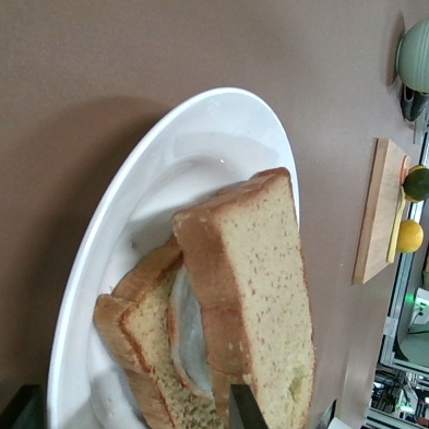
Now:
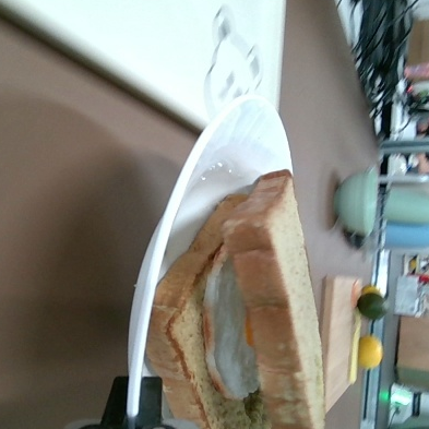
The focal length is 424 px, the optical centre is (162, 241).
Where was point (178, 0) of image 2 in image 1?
out of view
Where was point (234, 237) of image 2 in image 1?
moved
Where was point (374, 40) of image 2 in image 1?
out of view
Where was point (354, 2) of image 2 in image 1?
out of view
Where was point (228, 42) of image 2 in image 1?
out of view
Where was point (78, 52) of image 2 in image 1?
out of view
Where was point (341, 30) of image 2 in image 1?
out of view
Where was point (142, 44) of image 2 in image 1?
out of view
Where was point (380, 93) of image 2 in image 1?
out of view
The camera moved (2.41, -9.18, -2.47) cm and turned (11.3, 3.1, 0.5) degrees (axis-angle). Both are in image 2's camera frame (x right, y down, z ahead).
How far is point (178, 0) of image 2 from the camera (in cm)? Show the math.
Match in image 1: out of view, so can't triangulate
Estimated depth ≈ 28.2 cm
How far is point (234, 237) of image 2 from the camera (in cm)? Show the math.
Match in image 1: it moved, so can't triangulate
Estimated depth ≈ 15.6 cm
